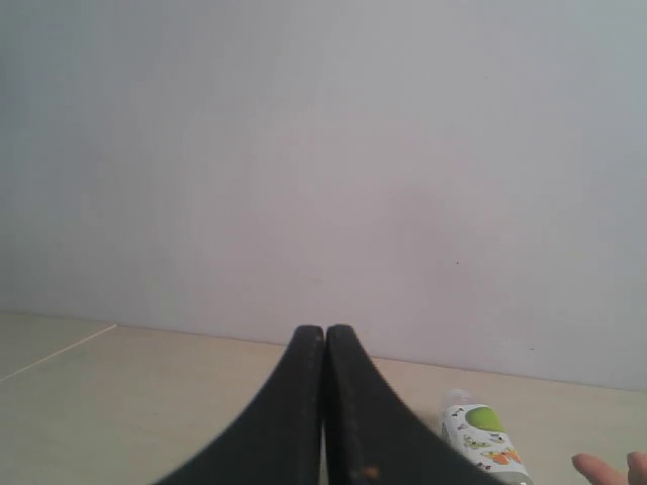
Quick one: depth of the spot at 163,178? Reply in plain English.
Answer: Somewhere near 85.5 cm.
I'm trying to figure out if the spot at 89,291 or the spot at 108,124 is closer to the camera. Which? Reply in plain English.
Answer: The spot at 108,124 is in front.
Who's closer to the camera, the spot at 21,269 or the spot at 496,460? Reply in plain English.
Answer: The spot at 496,460 is nearer the lens.
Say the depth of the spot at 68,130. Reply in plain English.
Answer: Around 90.7 cm.
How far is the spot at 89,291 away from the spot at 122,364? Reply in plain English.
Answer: About 21.0 cm, straight-line.
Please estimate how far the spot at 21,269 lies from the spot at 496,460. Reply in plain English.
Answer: Close to 101.9 cm.
